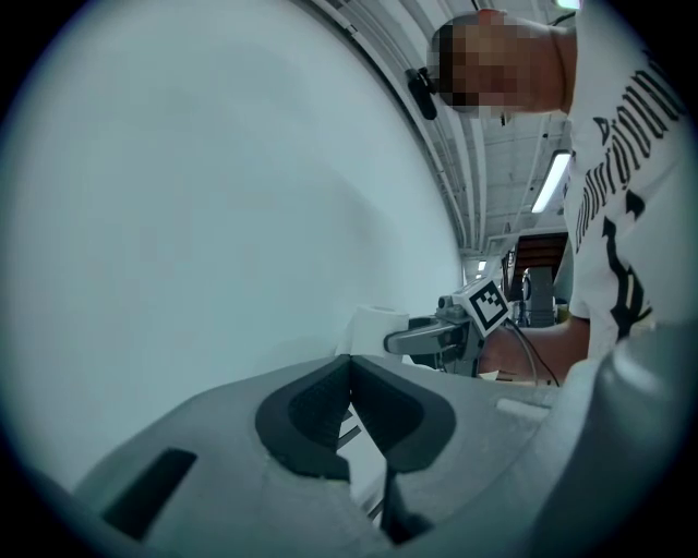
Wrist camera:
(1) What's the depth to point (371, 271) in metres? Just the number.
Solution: 0.433
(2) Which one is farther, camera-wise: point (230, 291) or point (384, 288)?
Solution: point (384, 288)
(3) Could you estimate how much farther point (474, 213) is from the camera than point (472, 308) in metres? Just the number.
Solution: 1.798
